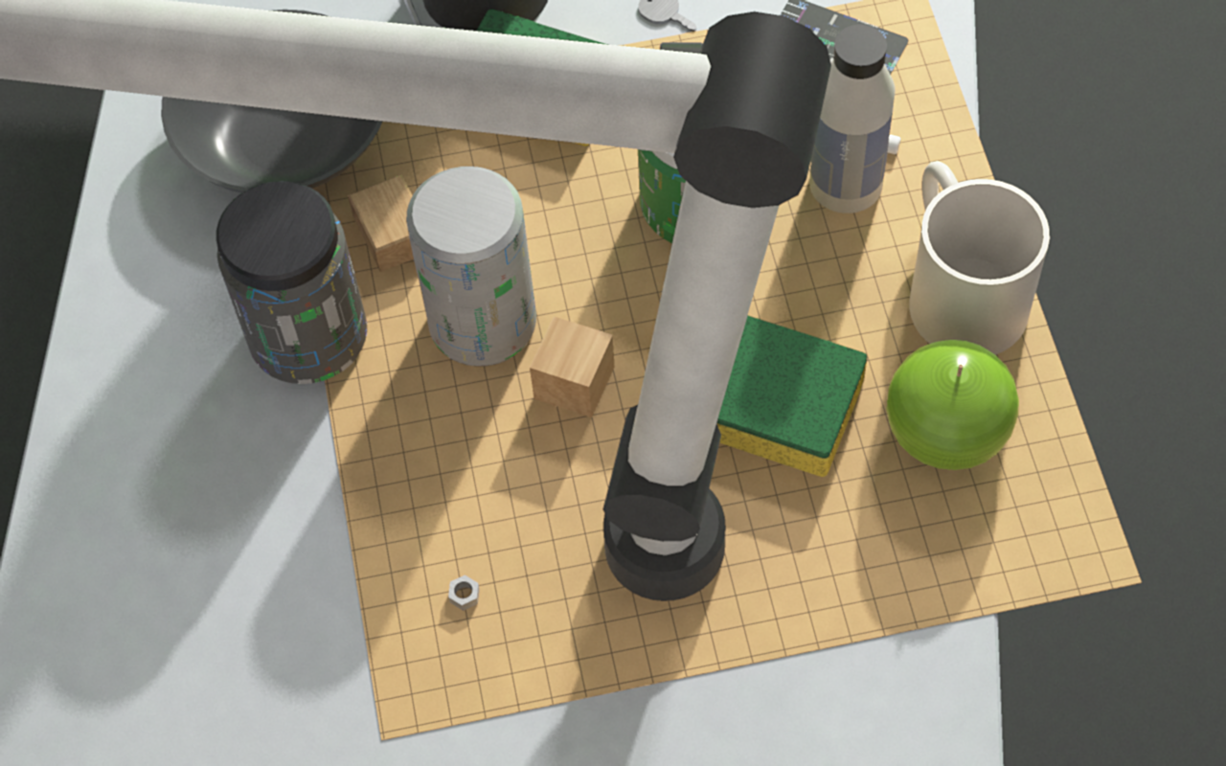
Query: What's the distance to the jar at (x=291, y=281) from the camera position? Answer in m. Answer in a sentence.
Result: From the viewpoint of this photo, the jar at (x=291, y=281) is 1.17 metres away.
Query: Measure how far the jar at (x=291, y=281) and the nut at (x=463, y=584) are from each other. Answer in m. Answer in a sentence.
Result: The distance separating the jar at (x=291, y=281) and the nut at (x=463, y=584) is roughly 0.20 metres.
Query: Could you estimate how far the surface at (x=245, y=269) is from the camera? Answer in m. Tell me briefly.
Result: The depth at the surface at (x=245, y=269) is 1.17 metres.
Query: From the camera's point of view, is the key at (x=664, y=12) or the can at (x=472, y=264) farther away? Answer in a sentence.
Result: Of the pair the can at (x=472, y=264) and the key at (x=664, y=12), the one farther out is the key.
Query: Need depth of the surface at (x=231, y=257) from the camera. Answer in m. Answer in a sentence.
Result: The camera is separated from the surface at (x=231, y=257) by 1.17 metres.
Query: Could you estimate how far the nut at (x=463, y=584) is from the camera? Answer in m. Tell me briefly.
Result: The depth of the nut at (x=463, y=584) is 1.19 metres.
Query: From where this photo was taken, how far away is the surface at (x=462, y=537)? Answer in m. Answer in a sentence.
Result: Along the camera's viewing axis, the surface at (x=462, y=537) is 1.21 metres out.
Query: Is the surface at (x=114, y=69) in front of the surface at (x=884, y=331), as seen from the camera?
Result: Yep
